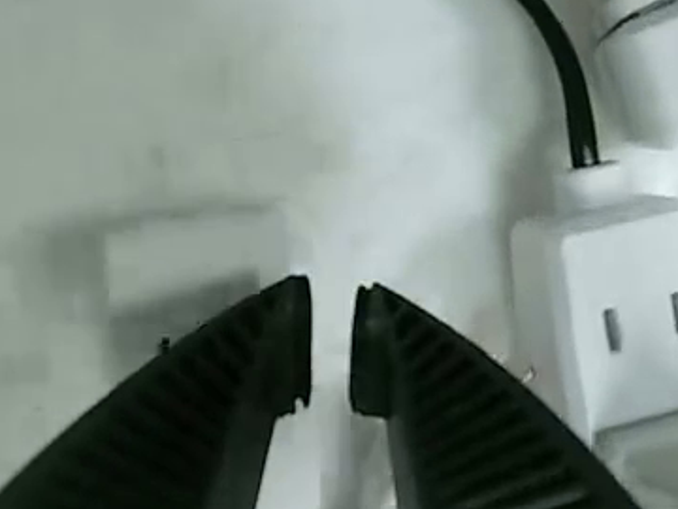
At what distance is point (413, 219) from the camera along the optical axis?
0.151 meters

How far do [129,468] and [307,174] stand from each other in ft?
0.222

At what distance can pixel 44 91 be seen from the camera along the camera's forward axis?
13.9 centimetres

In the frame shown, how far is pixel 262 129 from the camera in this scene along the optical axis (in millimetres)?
146

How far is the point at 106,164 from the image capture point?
0.466 feet

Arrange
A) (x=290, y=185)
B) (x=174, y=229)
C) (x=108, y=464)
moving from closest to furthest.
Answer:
1. (x=108, y=464)
2. (x=174, y=229)
3. (x=290, y=185)

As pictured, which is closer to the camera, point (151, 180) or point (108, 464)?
point (108, 464)

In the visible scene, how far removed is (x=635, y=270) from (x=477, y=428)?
0.053 meters

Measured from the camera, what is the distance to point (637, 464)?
5.42 inches

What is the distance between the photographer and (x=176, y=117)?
14.3cm

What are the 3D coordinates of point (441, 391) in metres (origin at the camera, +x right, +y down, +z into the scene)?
(0.013, 0.017, 0.107)

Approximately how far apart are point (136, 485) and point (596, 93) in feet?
0.349

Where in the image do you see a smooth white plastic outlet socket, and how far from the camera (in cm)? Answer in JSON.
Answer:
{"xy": [596, 298], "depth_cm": 13.8}

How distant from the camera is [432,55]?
0.490 feet

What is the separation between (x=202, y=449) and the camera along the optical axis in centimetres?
9.7

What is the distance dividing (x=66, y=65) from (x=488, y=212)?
0.252ft

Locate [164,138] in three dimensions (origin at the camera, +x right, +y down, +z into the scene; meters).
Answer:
(-0.029, -0.020, 0.143)
